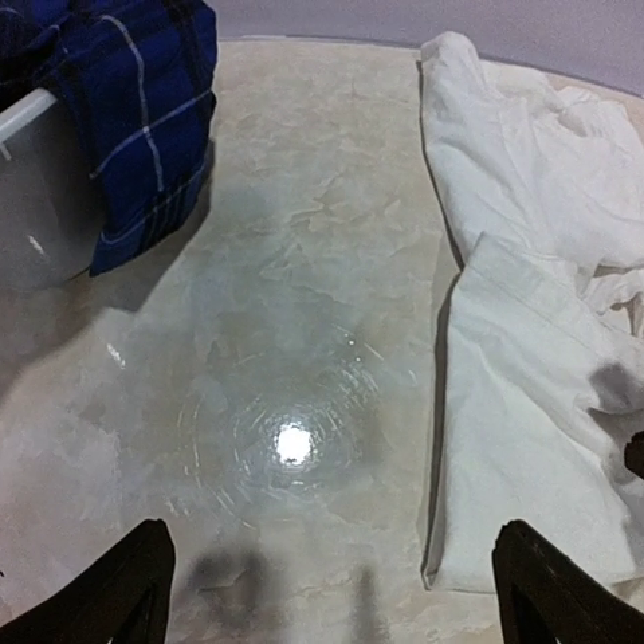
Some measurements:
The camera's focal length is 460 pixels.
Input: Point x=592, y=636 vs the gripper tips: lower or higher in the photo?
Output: Lower.
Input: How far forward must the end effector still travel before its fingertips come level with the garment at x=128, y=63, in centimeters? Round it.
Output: 13cm.
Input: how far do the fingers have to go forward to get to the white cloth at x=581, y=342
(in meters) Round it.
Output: 0.17m.
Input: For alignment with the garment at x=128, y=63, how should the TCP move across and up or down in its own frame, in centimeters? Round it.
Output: 9cm to the left, then 12cm up.
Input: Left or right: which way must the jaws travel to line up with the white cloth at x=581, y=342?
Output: Right.
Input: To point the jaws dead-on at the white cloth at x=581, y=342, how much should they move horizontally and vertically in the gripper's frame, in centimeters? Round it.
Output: 16cm to the right, then 4cm down.
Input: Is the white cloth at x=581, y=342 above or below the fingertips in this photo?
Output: Above.
